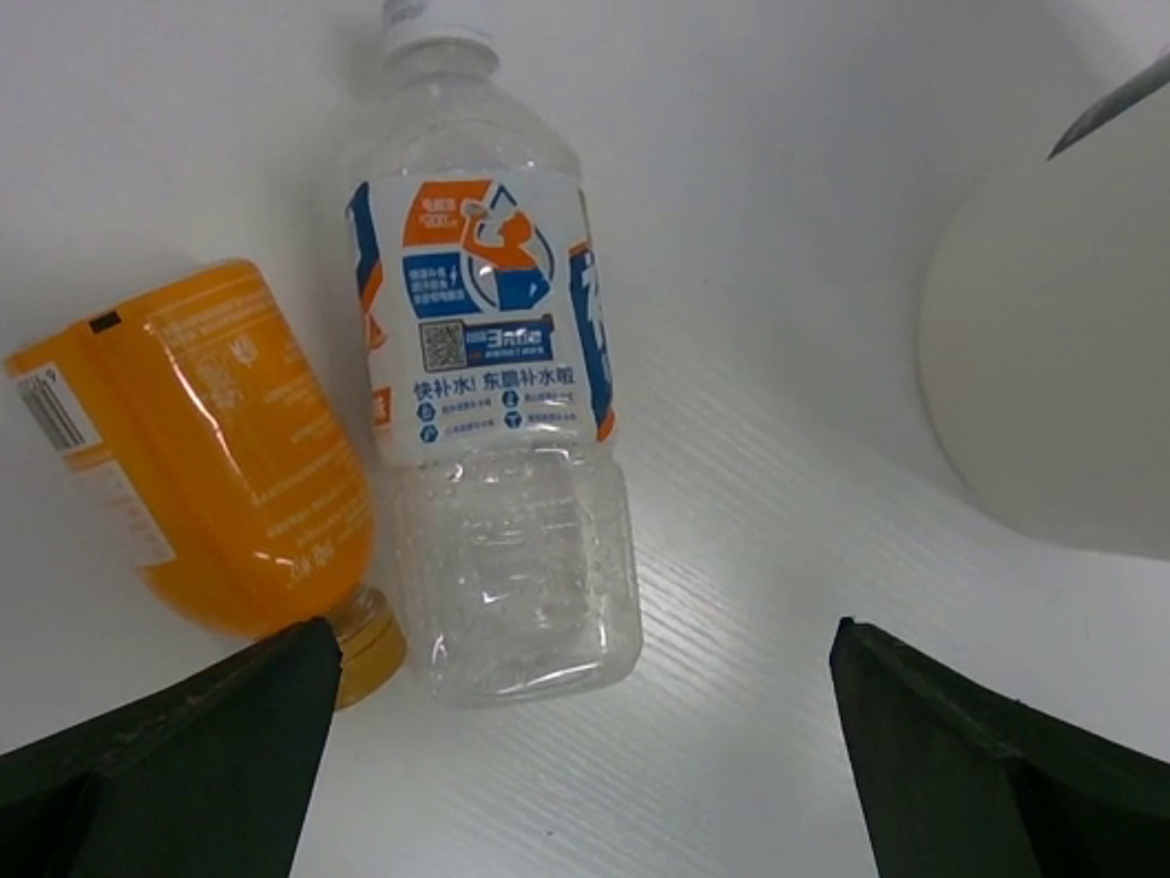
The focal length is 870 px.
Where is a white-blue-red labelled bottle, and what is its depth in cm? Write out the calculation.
Location: (476, 266)
Edges: (370, 360), (603, 330)
Apparent size = √((603 − 370)² + (360 − 330)²) = 235 px
Physical size ≈ 6.1 cm
Depth = focal length × physical size / apparent size = 870 × 6.1 / 235 = 22.6 cm
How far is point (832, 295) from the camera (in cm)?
30.7
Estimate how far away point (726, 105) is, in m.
0.296
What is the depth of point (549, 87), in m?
0.281
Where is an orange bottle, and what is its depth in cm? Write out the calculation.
Location: (178, 399)
Edges: (133, 555), (348, 441)
Apparent size = √((348 − 133)² + (555 − 441)²) = 243 px
Physical size ≈ 5.7 cm
Depth = focal length × physical size / apparent size = 870 × 5.7 / 243 = 20.4 cm
